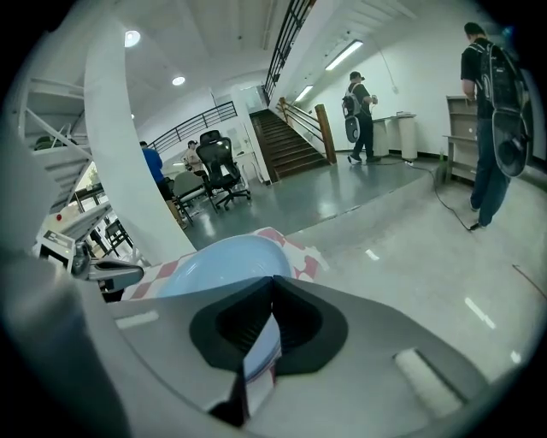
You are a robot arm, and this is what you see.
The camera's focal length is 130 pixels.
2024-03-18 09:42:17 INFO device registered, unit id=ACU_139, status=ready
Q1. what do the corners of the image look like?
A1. dark, like a fisheye vignette

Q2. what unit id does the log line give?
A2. ACU_139

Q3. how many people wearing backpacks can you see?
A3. two people

Q4. please estimate depth for the spot at pixel (x=188, y=133)
(Unit: metres)
A4. about 4.64 m

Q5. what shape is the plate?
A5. the plate is round.

Q6. Does the plate at pixel (x=218, y=263) sit beyond the 0.37 m mark from the camera? Reply YES or NO.
A6. NO

